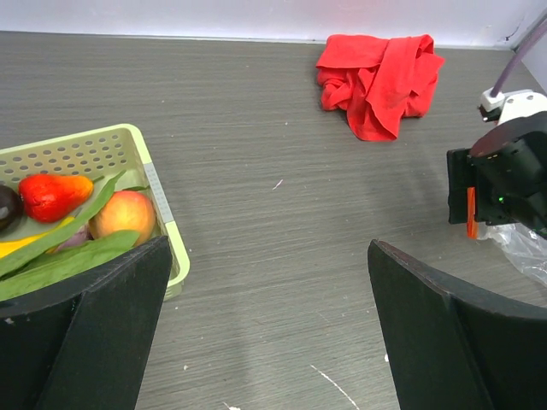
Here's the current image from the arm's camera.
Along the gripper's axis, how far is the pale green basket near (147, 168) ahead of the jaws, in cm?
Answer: 19 centimeters in the pointing direction.
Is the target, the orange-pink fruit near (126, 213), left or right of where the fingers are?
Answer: Looks like left.
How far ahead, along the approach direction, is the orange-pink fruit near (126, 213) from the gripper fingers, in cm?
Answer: The orange-pink fruit near (126, 213) is 14 centimeters ahead.
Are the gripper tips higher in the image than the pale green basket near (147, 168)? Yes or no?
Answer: No.
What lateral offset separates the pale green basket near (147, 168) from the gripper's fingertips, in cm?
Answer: About 14 centimeters left.
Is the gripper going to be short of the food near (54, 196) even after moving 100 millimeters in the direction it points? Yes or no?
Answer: yes
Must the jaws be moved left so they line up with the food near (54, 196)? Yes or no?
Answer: yes
